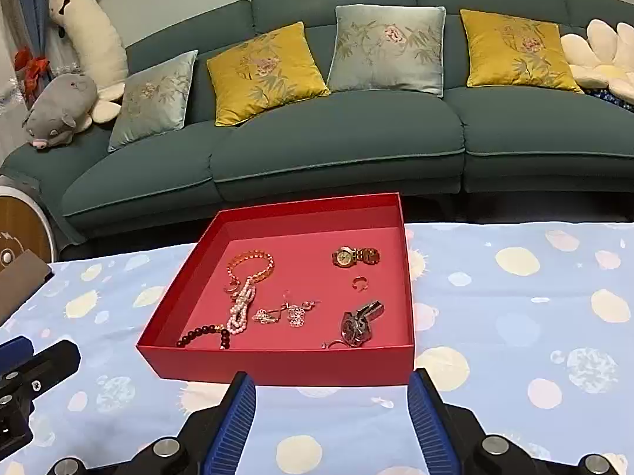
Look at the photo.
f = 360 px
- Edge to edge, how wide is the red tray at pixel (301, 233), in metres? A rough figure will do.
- Just about 0.25 m.
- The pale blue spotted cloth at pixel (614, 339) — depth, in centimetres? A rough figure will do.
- Looks like 25 cm.
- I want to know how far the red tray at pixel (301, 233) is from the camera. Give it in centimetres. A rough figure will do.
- Maybe 47 cm.
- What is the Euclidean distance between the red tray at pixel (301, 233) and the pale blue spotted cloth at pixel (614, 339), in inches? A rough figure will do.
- Just about 15 in.
